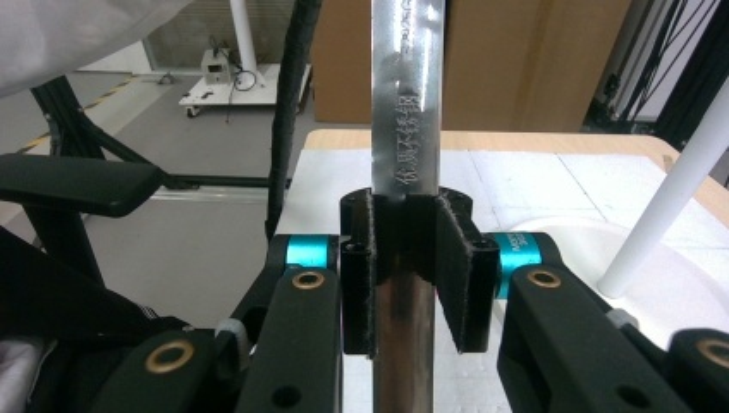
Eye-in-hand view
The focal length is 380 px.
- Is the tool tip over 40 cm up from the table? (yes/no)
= No
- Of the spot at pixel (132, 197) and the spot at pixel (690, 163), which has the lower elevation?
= spot at pixel (132, 197)
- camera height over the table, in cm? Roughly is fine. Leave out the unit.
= 27
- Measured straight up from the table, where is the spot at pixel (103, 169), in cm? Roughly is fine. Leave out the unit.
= 3
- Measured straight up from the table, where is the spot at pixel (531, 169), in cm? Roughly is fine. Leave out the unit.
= 0
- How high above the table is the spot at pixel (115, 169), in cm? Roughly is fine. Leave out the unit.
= 3
